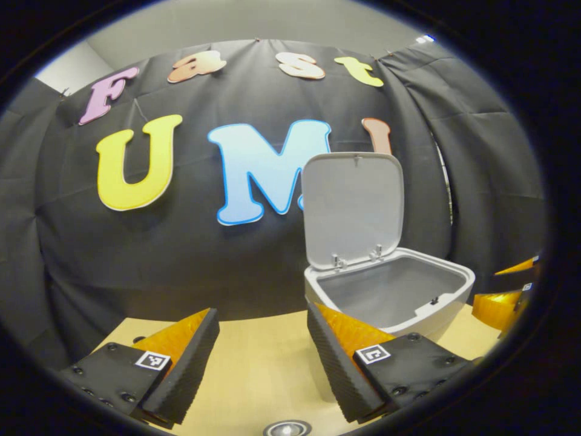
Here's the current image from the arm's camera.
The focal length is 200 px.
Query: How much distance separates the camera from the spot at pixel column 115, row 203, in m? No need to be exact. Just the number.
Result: 0.41
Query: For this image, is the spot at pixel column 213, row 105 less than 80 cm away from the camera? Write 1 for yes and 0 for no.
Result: 1
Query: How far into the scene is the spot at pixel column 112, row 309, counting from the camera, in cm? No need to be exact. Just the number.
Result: 39
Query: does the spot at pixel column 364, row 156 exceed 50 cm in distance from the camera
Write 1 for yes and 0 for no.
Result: 0
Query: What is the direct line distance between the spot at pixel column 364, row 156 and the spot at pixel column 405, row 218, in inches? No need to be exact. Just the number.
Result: 20
